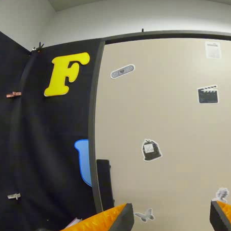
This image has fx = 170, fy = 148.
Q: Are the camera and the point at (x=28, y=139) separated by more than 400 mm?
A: Yes
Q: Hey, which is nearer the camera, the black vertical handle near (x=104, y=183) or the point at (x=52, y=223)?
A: The black vertical handle near (x=104, y=183)
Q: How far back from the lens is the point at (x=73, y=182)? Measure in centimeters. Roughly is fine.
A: 81 cm
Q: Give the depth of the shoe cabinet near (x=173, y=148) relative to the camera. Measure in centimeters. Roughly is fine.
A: 32 cm
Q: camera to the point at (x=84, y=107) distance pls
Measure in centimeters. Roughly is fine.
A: 90 cm
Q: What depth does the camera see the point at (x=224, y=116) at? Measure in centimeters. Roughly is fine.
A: 29 cm
